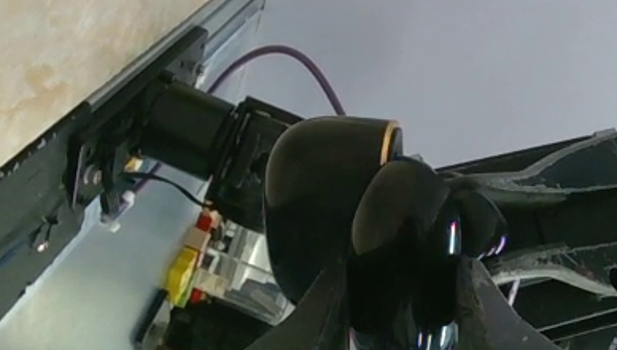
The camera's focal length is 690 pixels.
Q: Report the point-to-point distance between pixel (538, 191) and pixel (37, 207).
a: 32.3 centimetres b: 20.2 centimetres c: 51.7 centimetres d: 12.6 centimetres
A: a
Q: Report the point-to-point distance between pixel (29, 314) and pixel (88, 242).
a: 3.7 centimetres b: 7.7 centimetres c: 16.0 centimetres
A: b
Q: Report the point-to-point distance between pixel (29, 212) and pixel (186, 231).
a: 52.8 centimetres b: 13.1 centimetres c: 106.0 centimetres d: 26.3 centimetres
A: a
Q: Work out how far pixel (186, 231) is from the camera's viewpoint.
a: 232.8 centimetres b: 148.6 centimetres c: 94.9 centimetres
A: c
Q: Hey, which is nearer the camera, pixel (37, 207) or pixel (473, 248)?
a: pixel (37, 207) b: pixel (473, 248)
A: b
Q: Of pixel (29, 212) and pixel (29, 314), is the latter farther from the camera?
a: Yes b: No
A: a
